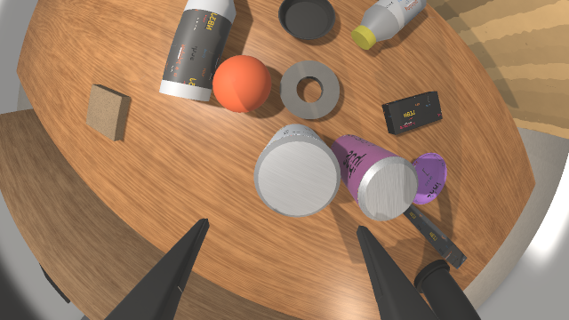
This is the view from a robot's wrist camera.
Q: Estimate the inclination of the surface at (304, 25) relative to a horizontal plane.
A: 0°
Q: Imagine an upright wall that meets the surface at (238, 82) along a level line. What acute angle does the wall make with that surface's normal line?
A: 9°
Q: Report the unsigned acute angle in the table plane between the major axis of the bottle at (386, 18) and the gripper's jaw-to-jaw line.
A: 48°
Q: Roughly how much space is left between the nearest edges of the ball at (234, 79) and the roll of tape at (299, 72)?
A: 1.1cm
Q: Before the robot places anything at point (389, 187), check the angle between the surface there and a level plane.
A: 0°
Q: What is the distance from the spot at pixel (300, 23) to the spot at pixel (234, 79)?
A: 12.4cm
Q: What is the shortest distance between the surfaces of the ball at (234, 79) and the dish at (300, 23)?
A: 5.1cm
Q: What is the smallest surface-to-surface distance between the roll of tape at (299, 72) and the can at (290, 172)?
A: 0.8cm
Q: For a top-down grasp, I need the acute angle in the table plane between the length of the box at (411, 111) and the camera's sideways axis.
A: 19°
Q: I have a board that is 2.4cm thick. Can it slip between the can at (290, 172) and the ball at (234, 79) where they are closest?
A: yep
